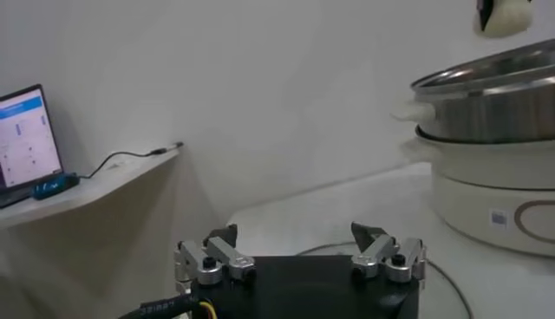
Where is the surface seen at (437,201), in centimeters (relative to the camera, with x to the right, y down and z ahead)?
(24.8, 6.2, 44.6)

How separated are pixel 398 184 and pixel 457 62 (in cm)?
31.5

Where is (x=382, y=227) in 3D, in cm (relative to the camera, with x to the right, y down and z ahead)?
(17.6, 11.2, 48.7)

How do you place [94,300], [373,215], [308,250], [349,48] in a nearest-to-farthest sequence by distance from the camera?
[308,250], [373,215], [349,48], [94,300]

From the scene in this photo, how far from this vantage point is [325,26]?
657mm

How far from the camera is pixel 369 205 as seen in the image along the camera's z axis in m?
0.574

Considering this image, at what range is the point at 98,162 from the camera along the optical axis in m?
0.801

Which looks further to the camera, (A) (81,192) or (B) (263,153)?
(B) (263,153)

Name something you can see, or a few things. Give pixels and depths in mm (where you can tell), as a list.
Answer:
- carried bun (504, 16)
- steamer (490, 187): 339 mm

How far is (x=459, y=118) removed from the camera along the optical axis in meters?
0.340

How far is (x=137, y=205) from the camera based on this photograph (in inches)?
32.17

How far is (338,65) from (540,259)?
1.691 feet

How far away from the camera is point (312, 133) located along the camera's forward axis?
72.0 centimetres

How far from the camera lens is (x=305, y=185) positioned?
2.466 feet

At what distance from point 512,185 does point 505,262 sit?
95 millimetres

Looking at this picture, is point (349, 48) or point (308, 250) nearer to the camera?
point (308, 250)

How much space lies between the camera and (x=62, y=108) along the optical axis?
0.773 meters

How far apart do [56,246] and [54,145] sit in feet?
1.195
